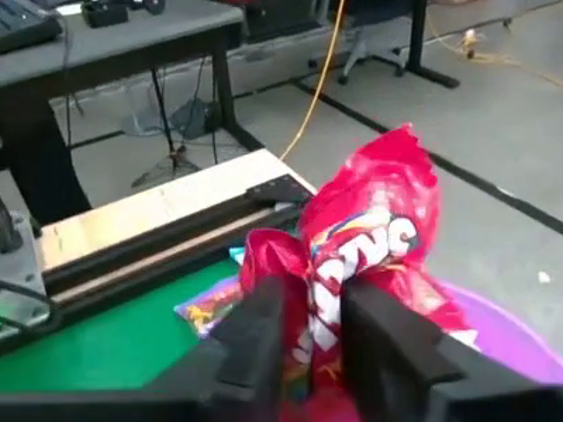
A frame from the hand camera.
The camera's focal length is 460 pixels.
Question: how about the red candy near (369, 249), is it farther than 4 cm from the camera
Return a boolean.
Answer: True

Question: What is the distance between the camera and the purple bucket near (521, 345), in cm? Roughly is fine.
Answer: Approximately 23 cm.

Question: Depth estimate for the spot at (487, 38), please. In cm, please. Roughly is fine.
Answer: Approximately 360 cm.

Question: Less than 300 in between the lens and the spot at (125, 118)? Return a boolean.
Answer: True

